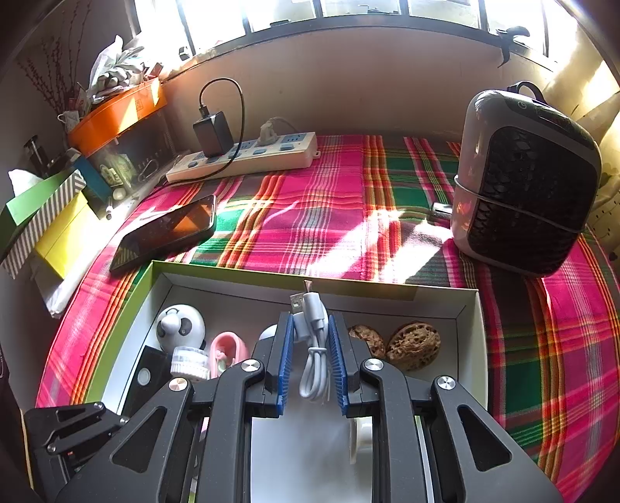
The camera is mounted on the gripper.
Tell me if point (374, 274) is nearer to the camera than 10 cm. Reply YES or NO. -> NO
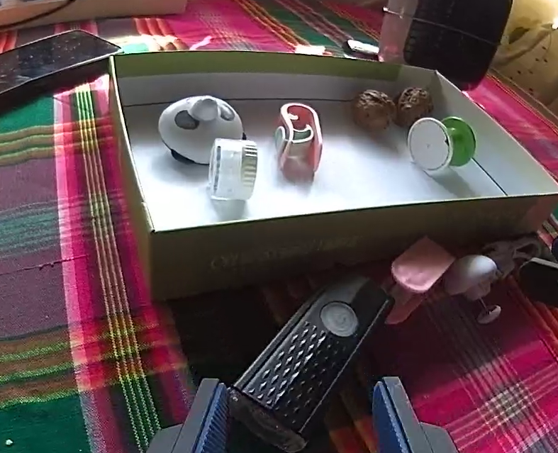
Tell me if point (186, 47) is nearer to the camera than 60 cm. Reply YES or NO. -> YES
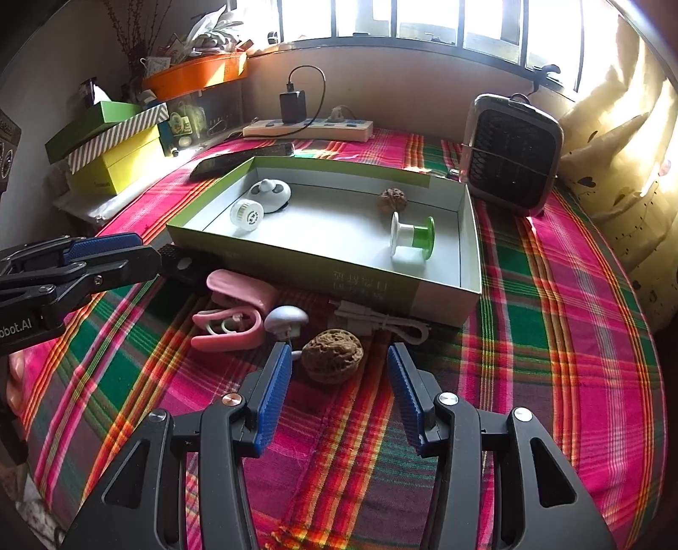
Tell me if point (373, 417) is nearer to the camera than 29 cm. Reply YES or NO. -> YES
